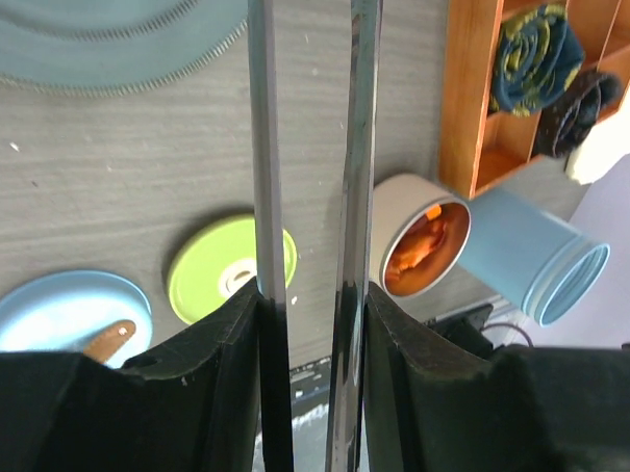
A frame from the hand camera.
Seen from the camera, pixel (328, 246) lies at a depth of forty-one centimetres.
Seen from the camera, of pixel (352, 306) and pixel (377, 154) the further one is pixel (377, 154).
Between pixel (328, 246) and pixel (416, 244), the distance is nine centimetres.
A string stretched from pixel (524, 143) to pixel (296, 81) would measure twenty-eight centimetres.
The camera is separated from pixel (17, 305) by twenty-six centimetres.
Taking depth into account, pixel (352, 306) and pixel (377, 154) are twenty-eight centimetres apart.
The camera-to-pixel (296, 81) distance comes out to thirty centimetres.
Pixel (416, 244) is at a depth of forty-three centimetres.
